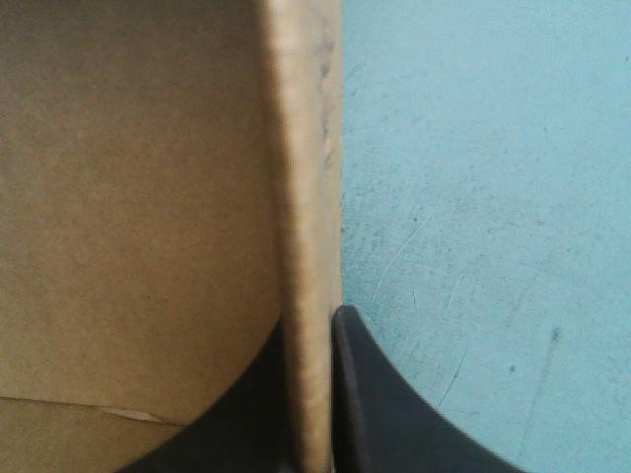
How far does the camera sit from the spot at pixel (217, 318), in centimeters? The estimated depth of the spot at pixel (217, 318) from the camera is 18.4 centimeters.
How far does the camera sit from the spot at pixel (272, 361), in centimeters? The estimated depth of the spot at pixel (272, 361) from the camera is 9.1 centimeters.
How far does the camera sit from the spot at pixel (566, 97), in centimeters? The estimated depth of the spot at pixel (566, 97) from the camera is 36.4 centimeters.
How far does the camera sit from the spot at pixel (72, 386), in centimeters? The estimated depth of the spot at pixel (72, 386) from the camera is 20.3 centimeters.
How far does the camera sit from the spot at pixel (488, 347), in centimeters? The estimated depth of the spot at pixel (488, 347) from the camera is 32.8 centimeters.
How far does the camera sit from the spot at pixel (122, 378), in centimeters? The estimated depth of the spot at pixel (122, 378) from the camera is 19.8 centimeters.
